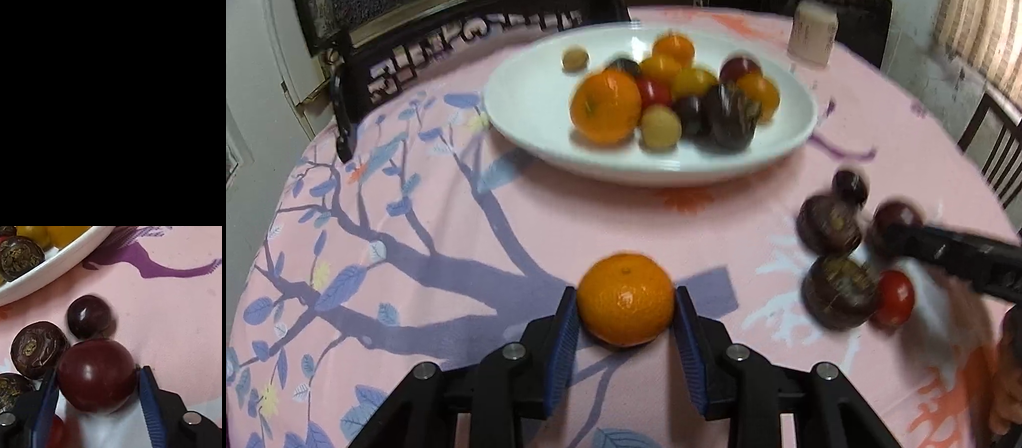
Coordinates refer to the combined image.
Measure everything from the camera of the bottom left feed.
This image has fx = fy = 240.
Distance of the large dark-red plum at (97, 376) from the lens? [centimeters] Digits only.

10.5

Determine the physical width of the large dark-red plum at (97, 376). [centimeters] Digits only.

3.9

